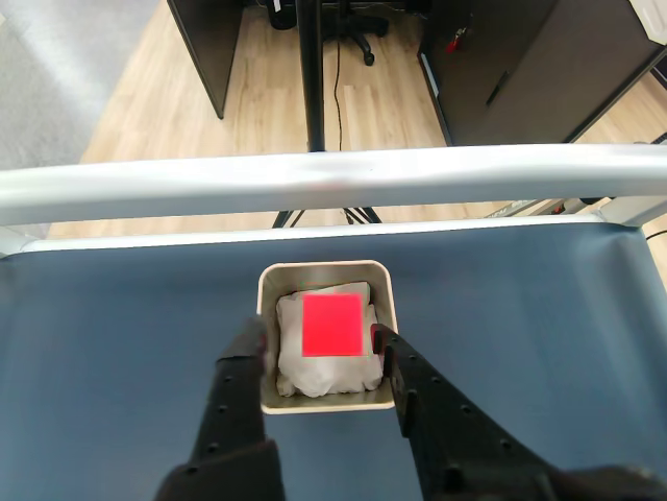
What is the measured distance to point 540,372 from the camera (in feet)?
0.673

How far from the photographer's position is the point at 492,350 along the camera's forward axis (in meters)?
0.210

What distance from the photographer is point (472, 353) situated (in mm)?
209

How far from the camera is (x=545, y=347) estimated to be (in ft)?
0.694

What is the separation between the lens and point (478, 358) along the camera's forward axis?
20.8cm

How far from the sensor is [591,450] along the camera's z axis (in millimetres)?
186

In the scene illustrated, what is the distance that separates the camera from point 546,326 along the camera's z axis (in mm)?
217

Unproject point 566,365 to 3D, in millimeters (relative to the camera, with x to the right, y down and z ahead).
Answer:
(195, 94, 207)

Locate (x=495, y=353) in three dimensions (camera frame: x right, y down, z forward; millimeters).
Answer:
(138, 84, 210)

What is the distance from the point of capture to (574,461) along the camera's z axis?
0.603 feet
